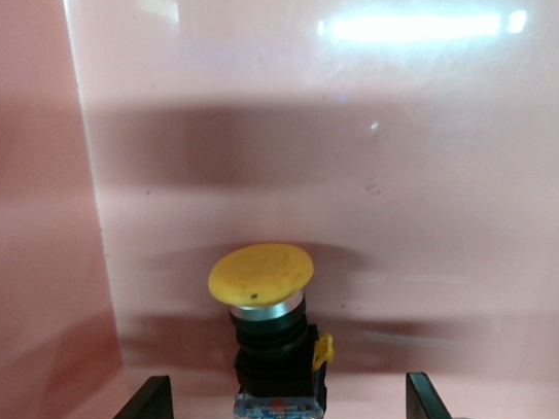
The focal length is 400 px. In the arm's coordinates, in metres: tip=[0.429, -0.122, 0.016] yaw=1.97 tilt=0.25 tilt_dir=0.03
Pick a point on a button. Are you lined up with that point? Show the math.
Button: at (269, 334)
Where the gripper would land: (290, 382)
Error right in the image ≈ -0.005 m
Error up in the image ≈ 0.030 m
Image right, in the arm's axes = (cos(yaw), sin(yaw)) = (cos(1.97), sin(1.97)) = (-0.389, 0.921)
Image up, in the arm's axes = (-sin(yaw), cos(yaw)) = (-0.921, -0.389)
Move = error right · image right + error up · image up = -0.005 · (-0.389, 0.921) + 0.030 · (-0.921, -0.389) = (-0.026, -0.016) m
Target = tip + move = (0.429, -0.122) + (-0.026, -0.016) = (0.403, -0.138) m
Length of the move = √((-0.026)² + (-0.016)²) = 0.031 m
Lined up (within 0.02 m)? 0.031 ≥ 0.02, so no
